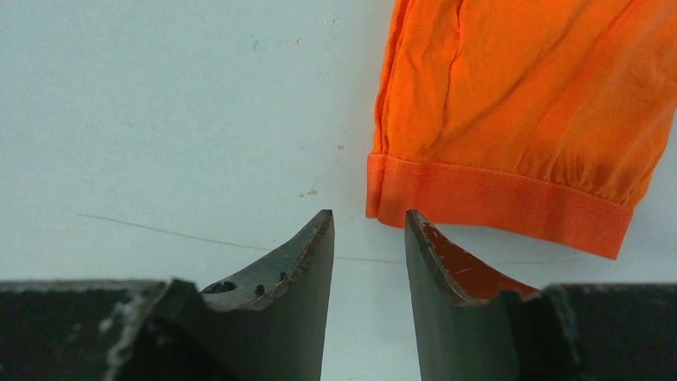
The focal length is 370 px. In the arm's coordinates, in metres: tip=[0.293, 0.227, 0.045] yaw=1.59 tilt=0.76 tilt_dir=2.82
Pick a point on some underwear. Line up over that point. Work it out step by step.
Underwear: pixel (544, 56)
Going straight down, the gripper lands at: (348, 199)
Gap right in the picture ≈ 0.093 m
Gap up in the picture ≈ 0.067 m
Picture right, in the arm's axes = (cos(yaw), sin(yaw)) = (cos(1.59), sin(1.59)) = (-0.019, 1.000)
Picture up, in the arm's axes = (-sin(yaw), cos(yaw)) = (-1.000, -0.019)
Move = gap right × picture right + gap up × picture up = 0.093 × (-0.019, 1.000) + 0.067 × (-1.000, -0.019) = (-0.069, 0.092) m
New position = tip + move = (0.293, 0.227) + (-0.069, 0.092) = (0.224, 0.319) m
Distance to move = √((-0.069)² + 0.092²) = 0.115 m
Already lined up (within 0.02 m)? 0.115 ≥ 0.02, so no
